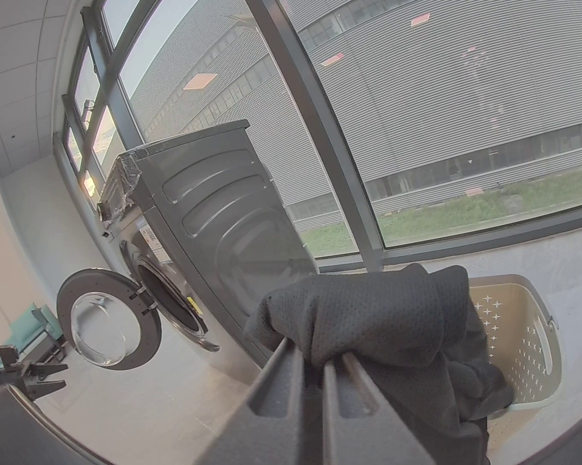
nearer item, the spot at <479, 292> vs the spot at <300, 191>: The spot at <479, 292>
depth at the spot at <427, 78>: 24.8 in
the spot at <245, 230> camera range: 23.3 in
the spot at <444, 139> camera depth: 28.5 in
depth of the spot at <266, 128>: 41.3 in
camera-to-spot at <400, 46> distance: 23.9 in
